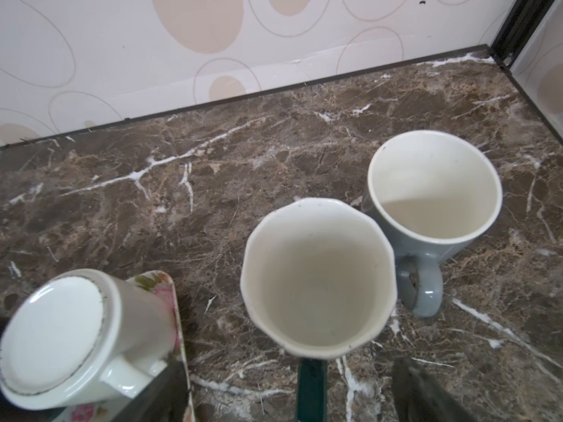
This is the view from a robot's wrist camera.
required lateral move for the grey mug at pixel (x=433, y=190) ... right
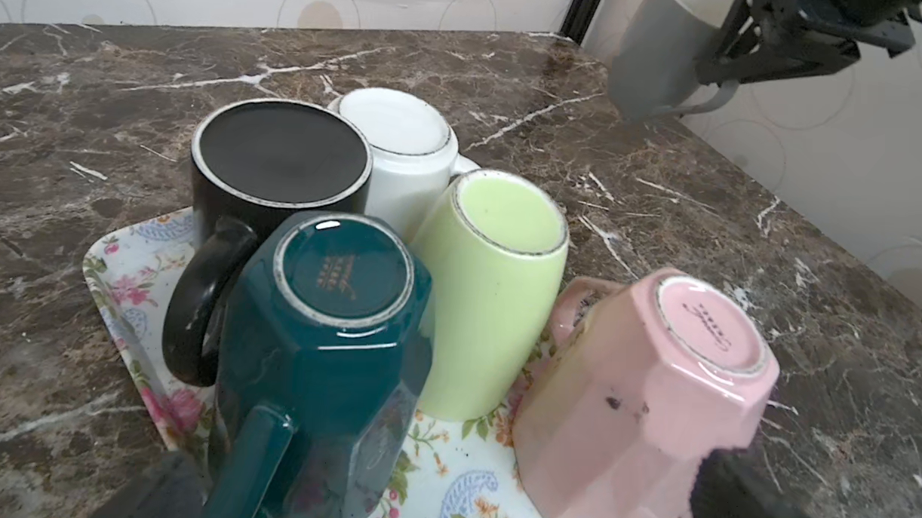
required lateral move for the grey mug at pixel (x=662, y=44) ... right
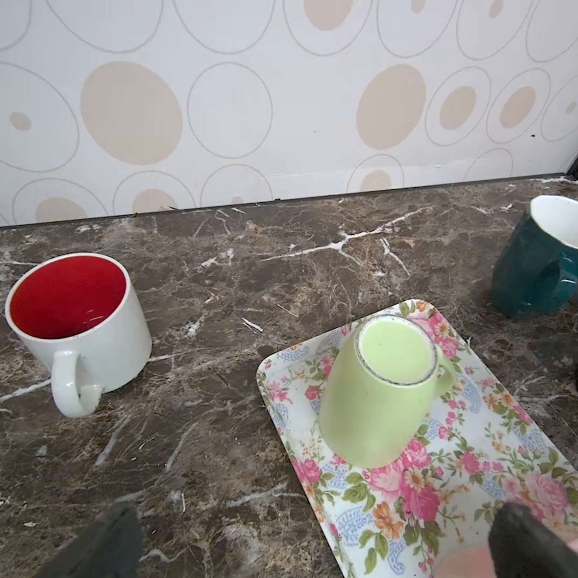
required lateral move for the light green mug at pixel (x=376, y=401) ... right
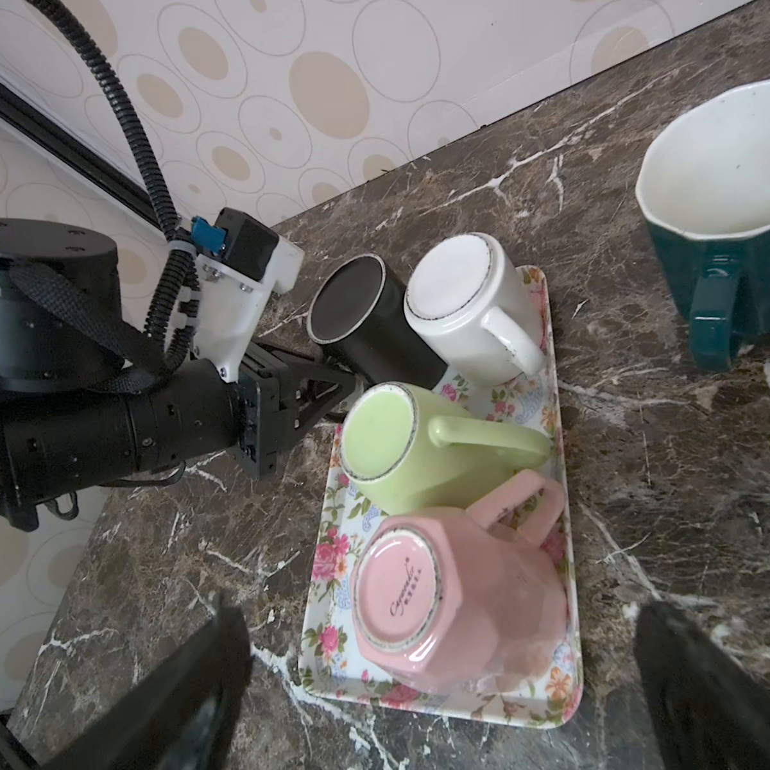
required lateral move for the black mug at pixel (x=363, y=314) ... left
